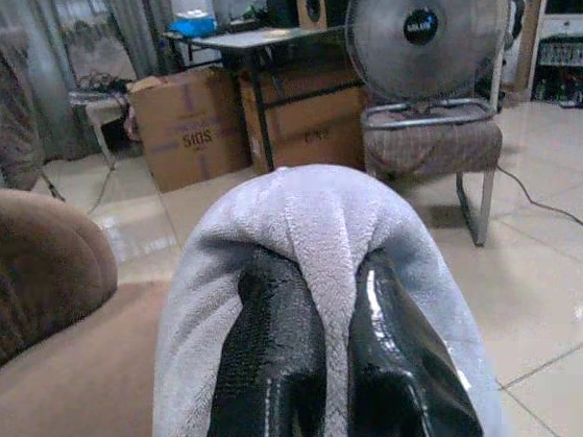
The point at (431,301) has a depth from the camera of 10 centimetres.
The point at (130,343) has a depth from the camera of 71 centimetres.
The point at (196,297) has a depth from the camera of 10 centimetres.
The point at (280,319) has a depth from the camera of 6 centimetres.
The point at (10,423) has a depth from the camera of 61 centimetres.
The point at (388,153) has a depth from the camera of 131 centimetres.
